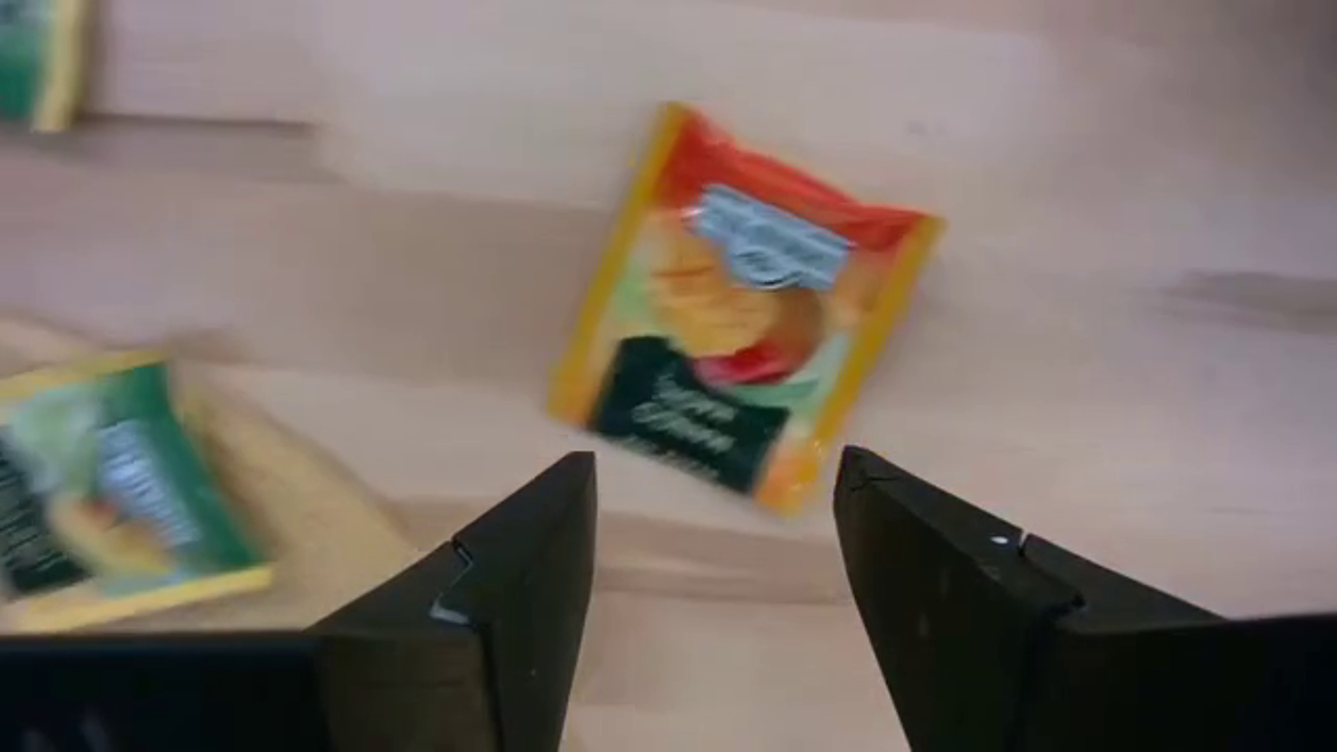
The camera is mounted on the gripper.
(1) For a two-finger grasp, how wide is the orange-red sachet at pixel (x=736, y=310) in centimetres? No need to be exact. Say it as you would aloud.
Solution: Seven centimetres.
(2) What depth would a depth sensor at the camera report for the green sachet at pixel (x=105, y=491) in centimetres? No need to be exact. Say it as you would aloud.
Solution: Sixteen centimetres.
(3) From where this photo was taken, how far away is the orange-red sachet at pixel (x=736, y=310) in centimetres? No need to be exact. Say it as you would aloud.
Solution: Fifteen centimetres.
